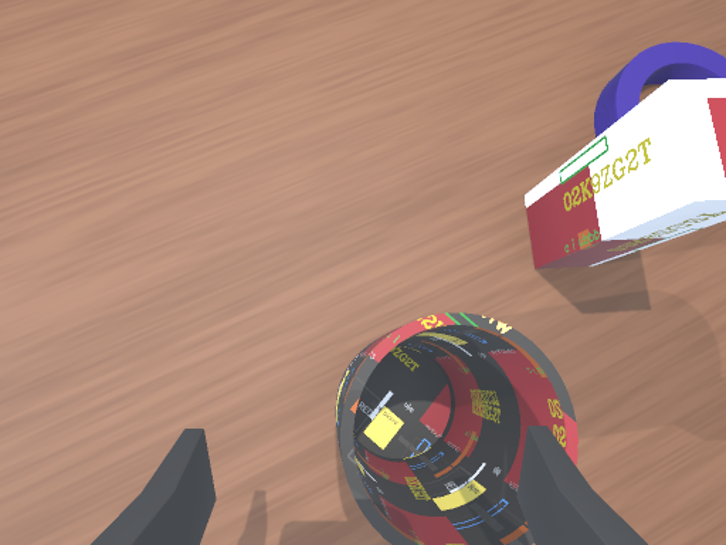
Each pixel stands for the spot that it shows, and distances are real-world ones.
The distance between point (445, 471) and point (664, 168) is 16.4 centimetres.
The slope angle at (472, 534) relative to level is 90 deg.
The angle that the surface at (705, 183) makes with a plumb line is 90 deg.
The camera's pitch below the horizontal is 78 deg.
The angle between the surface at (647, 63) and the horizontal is 1 deg.
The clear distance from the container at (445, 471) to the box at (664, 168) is 8.4 centimetres.
